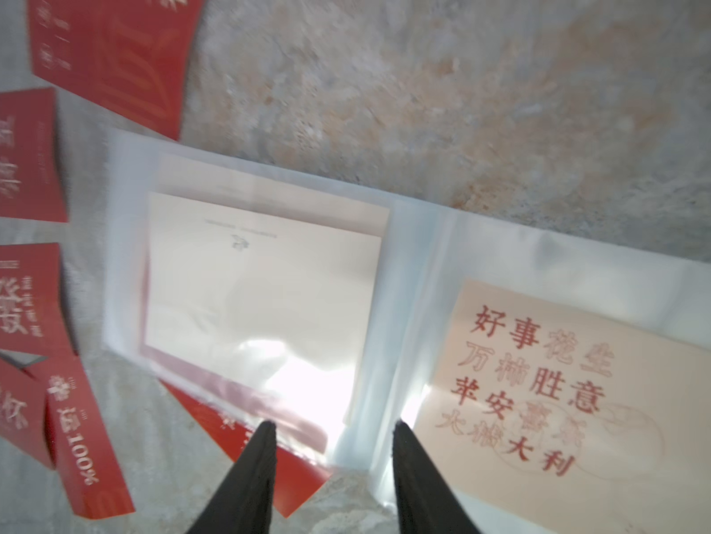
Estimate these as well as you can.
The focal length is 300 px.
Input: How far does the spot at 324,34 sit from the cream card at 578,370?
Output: Approximately 19.2 centimeters.
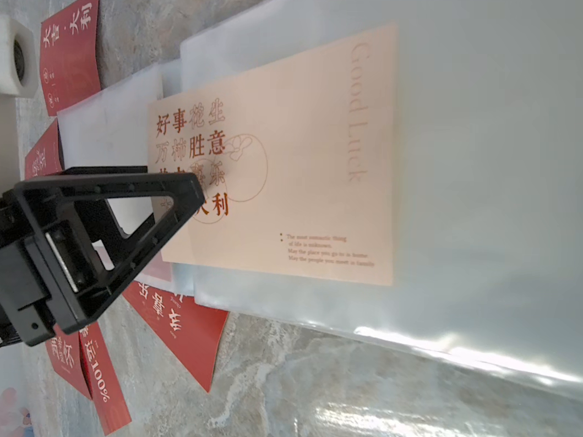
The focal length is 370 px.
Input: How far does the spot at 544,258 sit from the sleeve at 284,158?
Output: Approximately 10.4 centimeters.
